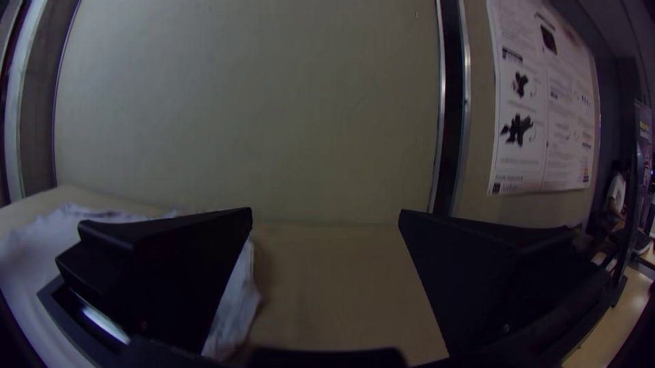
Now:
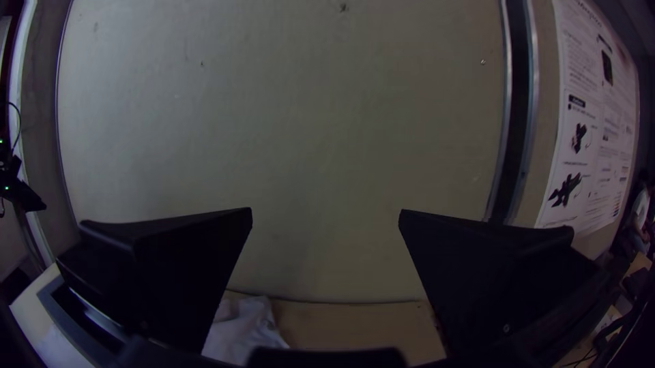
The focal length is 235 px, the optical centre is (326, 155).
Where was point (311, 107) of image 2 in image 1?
[287, 40]
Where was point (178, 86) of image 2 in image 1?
[187, 29]
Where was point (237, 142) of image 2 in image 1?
[228, 66]
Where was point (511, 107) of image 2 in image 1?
[445, 49]
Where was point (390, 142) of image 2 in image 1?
[345, 66]
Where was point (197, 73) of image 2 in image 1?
[204, 20]
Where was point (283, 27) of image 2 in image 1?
out of view
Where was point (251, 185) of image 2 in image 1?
[234, 100]
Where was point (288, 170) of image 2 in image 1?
[266, 85]
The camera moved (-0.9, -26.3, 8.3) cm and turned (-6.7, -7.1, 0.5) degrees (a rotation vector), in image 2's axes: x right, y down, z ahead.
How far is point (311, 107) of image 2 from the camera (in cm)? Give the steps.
In image 1: (287, 40)
Lens distortion: too large to triangulate
Estimated depth ≈ 42.7 cm
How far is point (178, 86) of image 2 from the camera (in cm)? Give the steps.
In image 1: (187, 29)
Lens distortion: too large to triangulate
Estimated depth ≈ 42.5 cm
